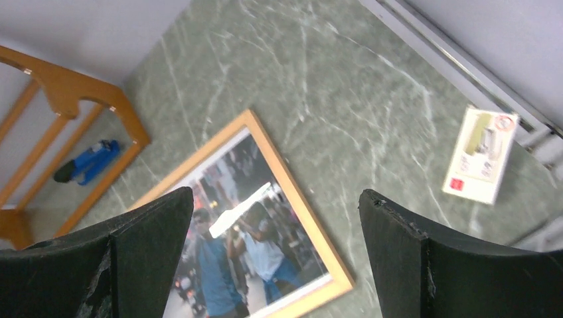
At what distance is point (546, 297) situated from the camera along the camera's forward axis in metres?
0.046

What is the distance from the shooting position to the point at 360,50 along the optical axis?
1.513 feet

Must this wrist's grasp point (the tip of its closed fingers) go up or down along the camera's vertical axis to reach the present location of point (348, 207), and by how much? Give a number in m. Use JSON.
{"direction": "down", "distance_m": 0.058}

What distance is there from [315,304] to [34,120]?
677mm

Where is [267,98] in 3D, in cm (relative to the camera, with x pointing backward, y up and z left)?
(-52.1, 10.7, 3.4)

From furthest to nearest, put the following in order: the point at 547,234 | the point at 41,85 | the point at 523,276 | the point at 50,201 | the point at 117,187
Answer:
the point at 50,201
the point at 117,187
the point at 41,85
the point at 547,234
the point at 523,276

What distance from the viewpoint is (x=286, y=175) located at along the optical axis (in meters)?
0.473

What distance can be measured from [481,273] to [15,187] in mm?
771

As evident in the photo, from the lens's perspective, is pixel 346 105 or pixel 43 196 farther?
pixel 43 196

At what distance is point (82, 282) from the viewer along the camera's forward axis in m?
0.069

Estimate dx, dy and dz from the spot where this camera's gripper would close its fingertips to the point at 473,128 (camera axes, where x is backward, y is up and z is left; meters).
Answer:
(-0.208, 0.055, -0.239)

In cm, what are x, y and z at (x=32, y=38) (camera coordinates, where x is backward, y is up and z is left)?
(-51.4, 21.5, 45.8)

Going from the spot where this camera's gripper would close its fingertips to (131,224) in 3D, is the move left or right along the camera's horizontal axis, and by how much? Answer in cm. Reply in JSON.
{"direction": "left", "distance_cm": 4.5}

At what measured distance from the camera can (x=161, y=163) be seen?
1.998ft

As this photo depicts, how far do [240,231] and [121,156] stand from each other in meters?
0.345

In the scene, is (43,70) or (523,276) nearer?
(523,276)

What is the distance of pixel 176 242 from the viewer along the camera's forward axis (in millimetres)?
127

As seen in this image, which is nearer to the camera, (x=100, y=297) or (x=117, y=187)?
(x=100, y=297)

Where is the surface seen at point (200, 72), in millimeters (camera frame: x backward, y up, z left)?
(-590, 175, 177)

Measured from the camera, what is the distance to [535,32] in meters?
0.290

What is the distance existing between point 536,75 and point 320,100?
280 millimetres

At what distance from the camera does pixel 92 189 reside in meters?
0.678

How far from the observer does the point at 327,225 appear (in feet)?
1.488

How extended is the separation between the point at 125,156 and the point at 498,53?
0.688m

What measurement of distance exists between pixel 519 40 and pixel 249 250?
0.469 meters

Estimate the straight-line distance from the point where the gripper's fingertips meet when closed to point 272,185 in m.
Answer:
0.340

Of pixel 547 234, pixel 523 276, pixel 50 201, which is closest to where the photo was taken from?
pixel 523 276
